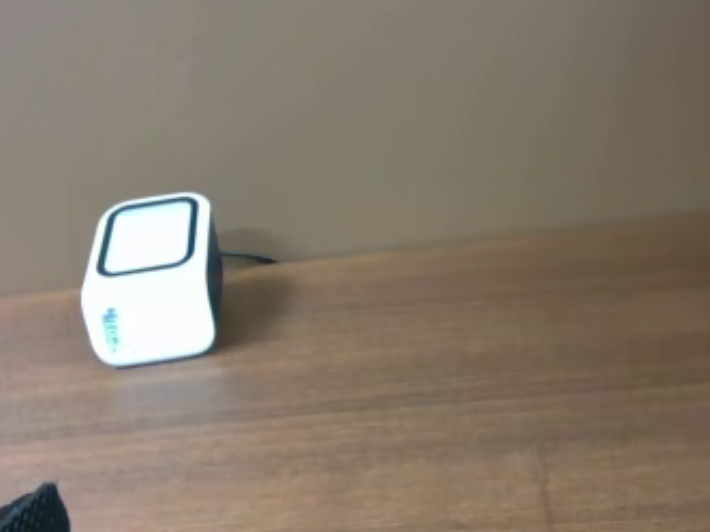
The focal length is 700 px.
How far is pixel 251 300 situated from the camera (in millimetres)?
586

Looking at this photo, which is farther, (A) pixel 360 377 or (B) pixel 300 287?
(B) pixel 300 287

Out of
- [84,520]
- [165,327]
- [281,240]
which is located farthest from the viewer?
[281,240]

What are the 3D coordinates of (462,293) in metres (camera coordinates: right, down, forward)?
(0.085, 0.022, 0.537)

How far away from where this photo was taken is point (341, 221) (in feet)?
2.063

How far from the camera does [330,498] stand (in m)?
0.359

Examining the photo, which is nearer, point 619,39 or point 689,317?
point 689,317

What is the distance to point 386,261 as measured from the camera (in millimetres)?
612

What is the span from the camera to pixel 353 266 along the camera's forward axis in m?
0.613

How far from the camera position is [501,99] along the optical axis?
574mm

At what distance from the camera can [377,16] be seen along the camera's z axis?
0.550 meters

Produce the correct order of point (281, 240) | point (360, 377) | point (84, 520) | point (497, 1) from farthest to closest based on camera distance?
point (281, 240), point (497, 1), point (360, 377), point (84, 520)

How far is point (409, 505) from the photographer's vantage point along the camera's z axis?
347mm

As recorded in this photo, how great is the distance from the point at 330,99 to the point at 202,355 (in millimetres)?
233

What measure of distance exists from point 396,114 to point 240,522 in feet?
1.169

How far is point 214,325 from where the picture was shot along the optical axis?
0.508m

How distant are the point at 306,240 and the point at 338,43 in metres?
0.176

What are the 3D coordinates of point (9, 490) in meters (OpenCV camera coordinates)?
(-0.197, 0.129, 0.409)

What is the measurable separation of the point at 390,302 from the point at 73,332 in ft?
0.858

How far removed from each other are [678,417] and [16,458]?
0.393 meters

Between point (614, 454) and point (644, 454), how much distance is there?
0.59 inches

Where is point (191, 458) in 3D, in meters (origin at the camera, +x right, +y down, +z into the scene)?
(-0.094, 0.112, 0.410)

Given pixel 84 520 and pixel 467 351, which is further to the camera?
pixel 467 351
